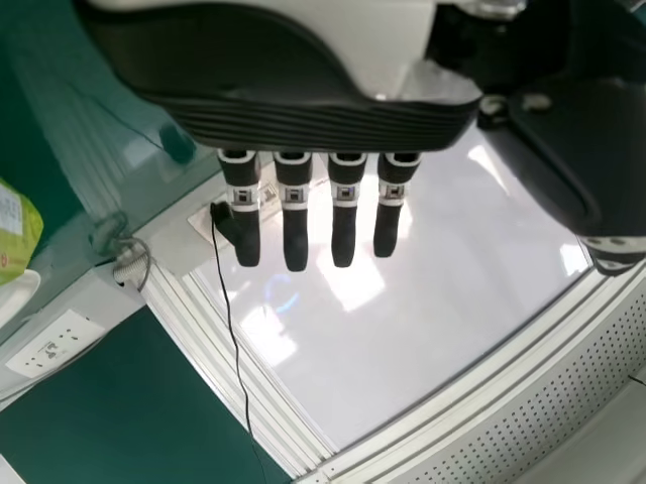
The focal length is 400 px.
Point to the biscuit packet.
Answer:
(17,232)

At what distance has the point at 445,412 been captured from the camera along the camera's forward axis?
0.648m

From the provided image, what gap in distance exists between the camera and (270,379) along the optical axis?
64.0 cm

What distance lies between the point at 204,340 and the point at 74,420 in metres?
0.333

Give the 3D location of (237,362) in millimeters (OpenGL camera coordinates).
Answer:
(-156, -220, -631)

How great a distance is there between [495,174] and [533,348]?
0.334 m

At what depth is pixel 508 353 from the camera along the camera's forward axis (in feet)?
2.187

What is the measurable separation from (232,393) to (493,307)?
0.487m

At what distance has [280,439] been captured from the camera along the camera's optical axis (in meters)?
0.644

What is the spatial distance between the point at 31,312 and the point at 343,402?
0.528 m

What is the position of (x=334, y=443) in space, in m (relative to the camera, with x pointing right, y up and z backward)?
(0.007, -0.383, -0.652)

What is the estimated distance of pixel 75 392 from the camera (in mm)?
593

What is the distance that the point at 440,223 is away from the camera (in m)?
0.655

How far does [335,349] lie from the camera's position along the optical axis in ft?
2.125

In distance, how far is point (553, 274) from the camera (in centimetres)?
68.9
